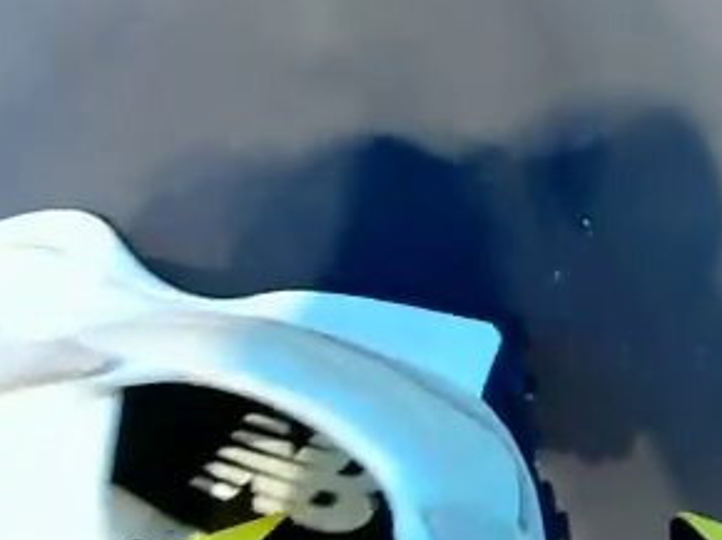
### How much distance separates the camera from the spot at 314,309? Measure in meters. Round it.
Depth: 0.17 m.

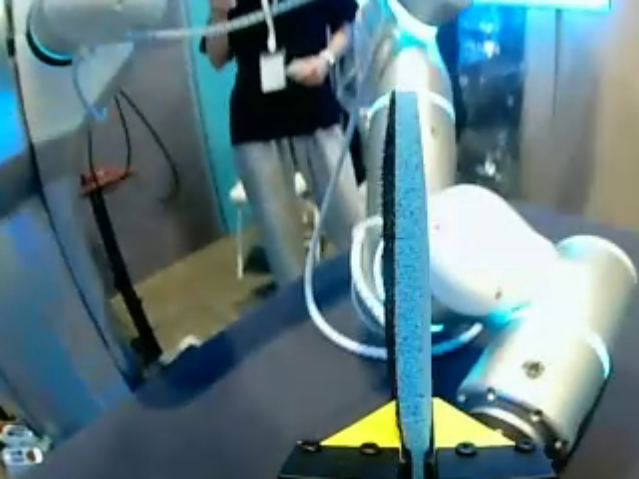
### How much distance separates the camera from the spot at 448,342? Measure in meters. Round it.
Depth: 0.44 m.

